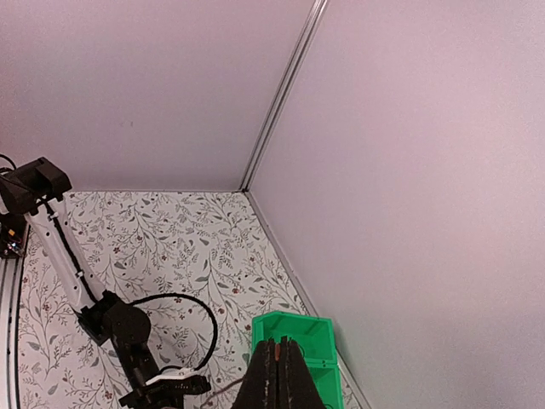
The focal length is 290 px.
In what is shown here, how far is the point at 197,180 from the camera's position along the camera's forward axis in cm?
99.9

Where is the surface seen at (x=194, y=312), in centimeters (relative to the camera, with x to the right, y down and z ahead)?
(-18.2, 25.2, 62.0)

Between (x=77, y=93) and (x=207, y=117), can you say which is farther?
(x=207, y=117)

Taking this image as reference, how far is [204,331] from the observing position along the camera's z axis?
0.593 metres

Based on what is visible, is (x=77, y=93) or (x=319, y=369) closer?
(x=319, y=369)

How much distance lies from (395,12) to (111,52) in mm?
696

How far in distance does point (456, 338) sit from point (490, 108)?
1.351 ft

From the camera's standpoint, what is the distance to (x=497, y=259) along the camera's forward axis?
0.373 m

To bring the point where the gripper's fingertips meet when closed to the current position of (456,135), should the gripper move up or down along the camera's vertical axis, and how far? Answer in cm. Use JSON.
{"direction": "up", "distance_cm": 17.3}

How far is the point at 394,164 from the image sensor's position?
1.839 feet

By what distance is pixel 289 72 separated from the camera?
0.839 metres

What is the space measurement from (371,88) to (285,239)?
0.505 meters

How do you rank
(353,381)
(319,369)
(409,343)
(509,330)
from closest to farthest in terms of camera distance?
(509,330) → (409,343) → (319,369) → (353,381)

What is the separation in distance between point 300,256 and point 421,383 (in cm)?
48.2

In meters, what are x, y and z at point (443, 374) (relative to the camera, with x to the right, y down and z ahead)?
(0.330, 0.334, 0.431)

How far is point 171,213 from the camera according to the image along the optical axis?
833 millimetres

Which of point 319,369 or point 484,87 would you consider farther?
point 319,369

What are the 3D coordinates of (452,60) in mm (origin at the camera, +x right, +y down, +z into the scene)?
(335, -265, 428)

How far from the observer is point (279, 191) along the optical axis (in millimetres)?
919

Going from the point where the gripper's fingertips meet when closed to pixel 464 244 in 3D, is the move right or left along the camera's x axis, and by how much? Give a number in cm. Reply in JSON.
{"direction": "right", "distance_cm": 33.1}

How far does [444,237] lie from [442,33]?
39.5cm

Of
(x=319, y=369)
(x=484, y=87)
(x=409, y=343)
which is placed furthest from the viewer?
(x=319, y=369)

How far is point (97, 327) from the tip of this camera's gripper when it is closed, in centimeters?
42.4

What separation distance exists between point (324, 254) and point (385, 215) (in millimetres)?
215

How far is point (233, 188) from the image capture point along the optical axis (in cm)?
109.9

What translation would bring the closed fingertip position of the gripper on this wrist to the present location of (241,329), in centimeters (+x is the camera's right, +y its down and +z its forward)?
(-7.7, 24.2, 53.7)

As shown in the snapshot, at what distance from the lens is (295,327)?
0.646m
